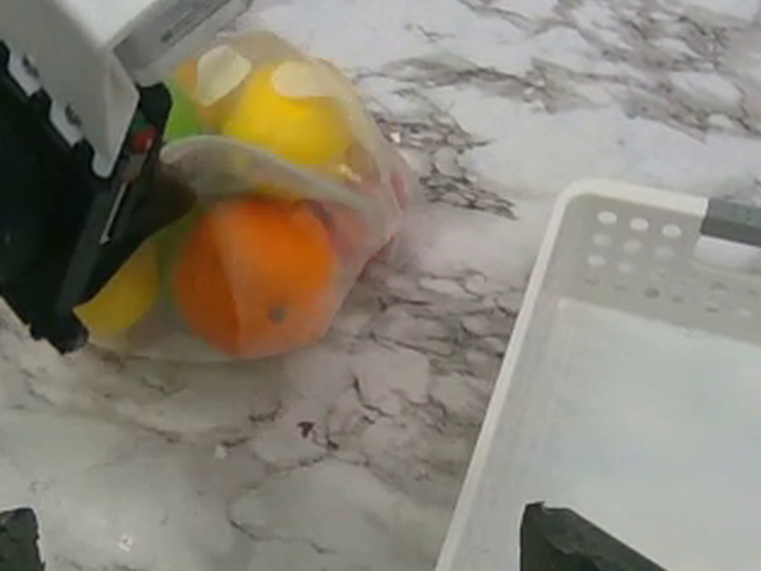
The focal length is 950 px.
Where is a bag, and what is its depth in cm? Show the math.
Pixel: (304, 193)
Endpoints: (203, 358), (326, 63)
Apparent size = √((326 − 203)² + (358 − 63)²) = 320 px
Physical size ≈ 14.0 cm
Depth = focal length × physical size ÷ apparent size = 950 × 14.0 ÷ 320 = 41.6 cm
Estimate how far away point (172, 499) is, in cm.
47.5
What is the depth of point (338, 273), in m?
0.432
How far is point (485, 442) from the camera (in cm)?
38.0
